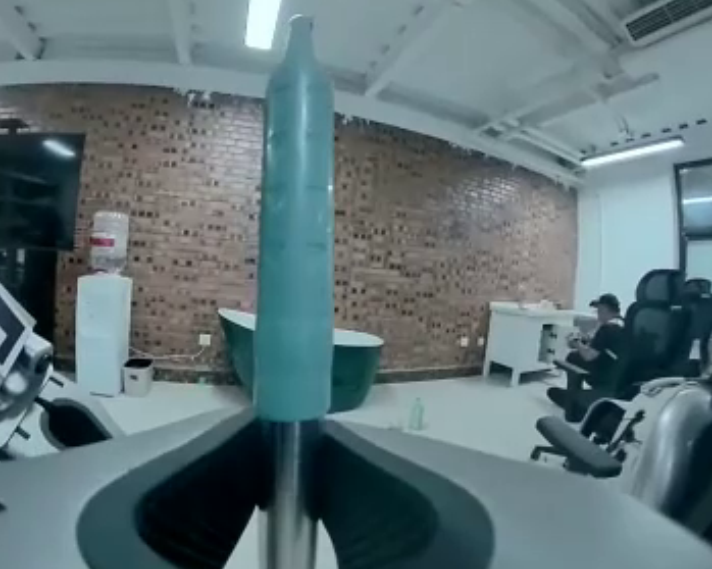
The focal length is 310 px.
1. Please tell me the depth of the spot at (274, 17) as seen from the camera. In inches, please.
Somewhere near 52.9 inches.
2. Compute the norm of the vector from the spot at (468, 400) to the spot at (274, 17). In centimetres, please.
315.8 centimetres
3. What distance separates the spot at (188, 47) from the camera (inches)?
70.7 inches.
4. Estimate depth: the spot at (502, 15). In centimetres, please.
169.4 centimetres.
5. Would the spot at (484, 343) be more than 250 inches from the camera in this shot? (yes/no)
No.
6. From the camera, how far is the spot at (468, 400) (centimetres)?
Around 263.8 centimetres.
